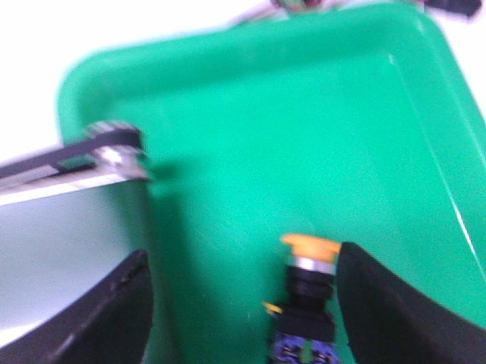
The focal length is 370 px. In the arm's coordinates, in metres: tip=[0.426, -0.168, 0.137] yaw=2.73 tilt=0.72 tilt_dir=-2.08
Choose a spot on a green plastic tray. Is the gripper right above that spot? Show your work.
Green plastic tray: at (304, 114)
Where the gripper would land: (232, 295)
Offset right in the image ≈ 0.052 m
Offset up in the image ≈ 0.122 m
Image right, in the arm's axes = (cos(yaw), sin(yaw)) = (cos(2.73), sin(2.73)) = (-0.916, 0.400)
Image up, in the arm's axes = (-sin(yaw), cos(yaw)) = (-0.400, -0.916)
Move = offset right * image right + offset up * image up = 0.052 * (-0.916, 0.400) + 0.122 * (-0.400, -0.916) = (-0.096, -0.091) m
New position = tip + move = (0.426, -0.168) + (-0.096, -0.091) = (0.330, -0.259) m
Length of the move = sqrt((-0.096)^2 + (-0.091)^2) = 0.132 m
Lined up (within 0.02 m)? 0.132 >= 0.02, so no
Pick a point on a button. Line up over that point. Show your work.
Button: at (307, 288)
Where the gripper would land: (232, 295)
Offset right in the image ≈ 0.039 m
Offset up in the image ≈ 0.001 m
Image right, in the arm's axes = (cos(yaw), sin(yaw)) = (cos(2.73), sin(2.73)) = (-0.916, 0.400)
Image up, in the arm's axes = (-sin(yaw), cos(yaw)) = (-0.400, -0.916)
Move = offset right * image right + offset up * image up = 0.039 * (-0.916, 0.400) + 0.001 * (-0.400, -0.916) = (-0.036, 0.015) m
New position = tip + move = (0.426, -0.168) + (-0.036, 0.015) = (0.390, -0.153) m
Length of the move = sqrt((-0.036)^2 + 0.015^2) = 0.039 m
Lined up already (within 0.02 m)? 0.039 >= 0.02, so no
